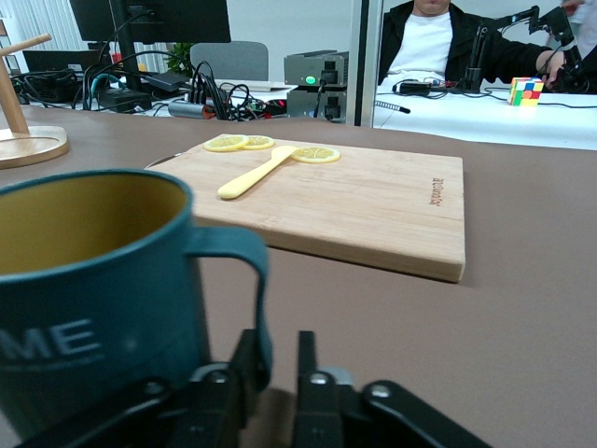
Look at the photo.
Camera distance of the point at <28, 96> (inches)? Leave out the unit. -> 36.3
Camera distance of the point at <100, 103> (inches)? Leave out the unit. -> 33.9
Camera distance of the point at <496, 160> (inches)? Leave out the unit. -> 18.6
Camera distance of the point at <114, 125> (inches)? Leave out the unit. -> 26.5
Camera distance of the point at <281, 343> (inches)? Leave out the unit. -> 7.6
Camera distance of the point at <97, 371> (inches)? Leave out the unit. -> 3.8
